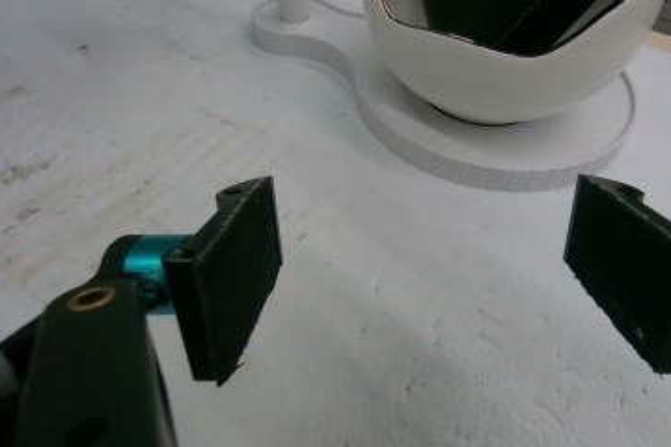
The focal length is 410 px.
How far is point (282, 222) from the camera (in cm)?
18.8
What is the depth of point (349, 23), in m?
0.274
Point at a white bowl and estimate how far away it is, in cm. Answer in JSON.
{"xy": [494, 88], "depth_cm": 16.6}
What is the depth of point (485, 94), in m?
0.171
